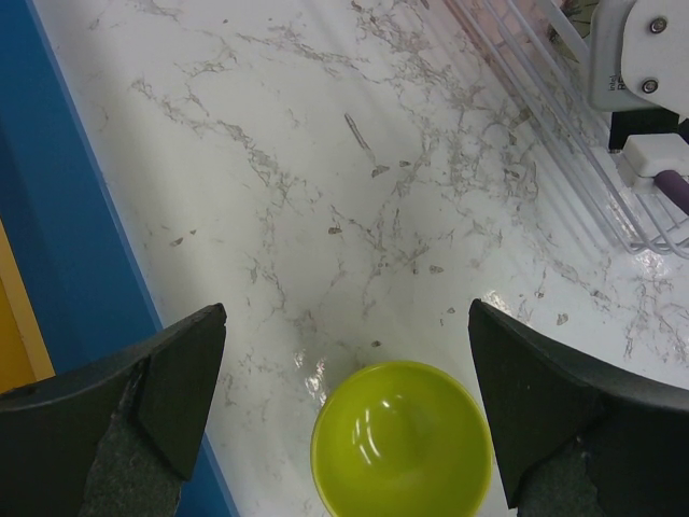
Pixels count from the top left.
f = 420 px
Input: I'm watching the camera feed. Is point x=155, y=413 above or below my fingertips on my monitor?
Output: below
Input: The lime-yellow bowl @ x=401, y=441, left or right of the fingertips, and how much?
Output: right: 0.037m
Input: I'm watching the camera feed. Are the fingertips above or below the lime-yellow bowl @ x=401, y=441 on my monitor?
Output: above
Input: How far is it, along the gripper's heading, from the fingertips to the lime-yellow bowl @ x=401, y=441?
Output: ~0.010m
